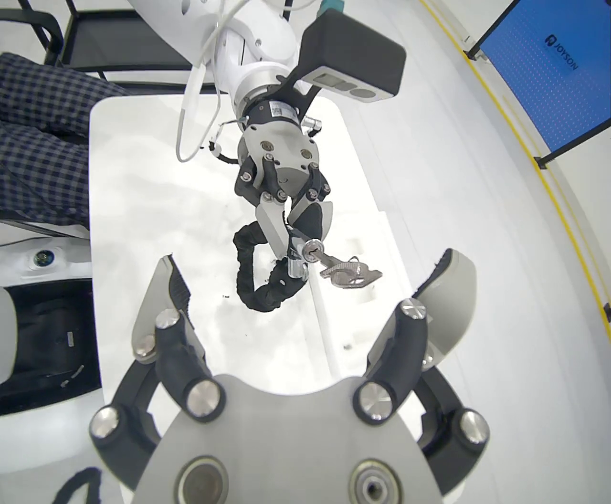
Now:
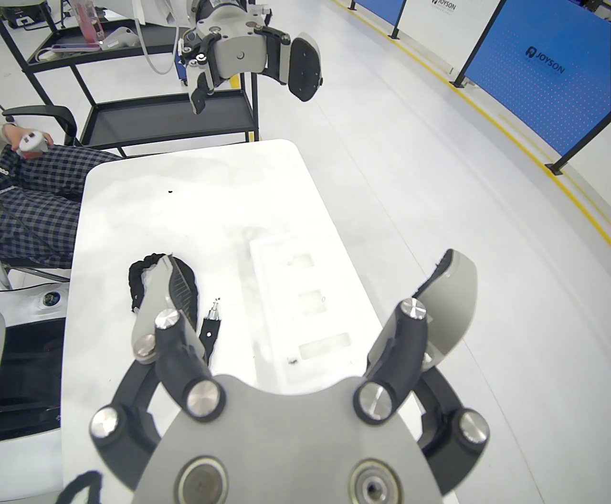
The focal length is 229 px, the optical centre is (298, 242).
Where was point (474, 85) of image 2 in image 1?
[486, 60]
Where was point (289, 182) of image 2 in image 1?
[332, 152]
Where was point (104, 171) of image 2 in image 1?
[113, 109]
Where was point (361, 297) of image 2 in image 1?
[404, 286]
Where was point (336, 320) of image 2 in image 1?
[382, 307]
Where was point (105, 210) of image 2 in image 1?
[122, 162]
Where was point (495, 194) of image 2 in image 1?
[486, 180]
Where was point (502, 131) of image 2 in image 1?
[503, 116]
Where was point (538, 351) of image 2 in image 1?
[497, 326]
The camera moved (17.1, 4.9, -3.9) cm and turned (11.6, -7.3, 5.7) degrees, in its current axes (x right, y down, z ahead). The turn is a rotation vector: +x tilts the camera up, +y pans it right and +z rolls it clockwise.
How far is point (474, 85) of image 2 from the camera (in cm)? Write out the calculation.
In image 1: (486, 60)
Lens distortion: too large to triangulate
Depth by eye ≈ 244.2 cm
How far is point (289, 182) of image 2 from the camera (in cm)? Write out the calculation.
In image 1: (332, 152)
Lens distortion: small
With the camera's turn undone = (332, 152) rotated by (-11.6, 7.3, -5.7) degrees = (353, 197)
Disparity in x = 353 - 289 = 64 px
Pixels from centre = 353 - 298 = 55 px
Depth = (focal length × move right - pixels from centre × move ahead) / disparity = (229 × 17.1 - 55 × (-3.9)) / 64 = (3915.9 - (-214.5)) / 64 = 4130.4 / 64 = 64.5 cm
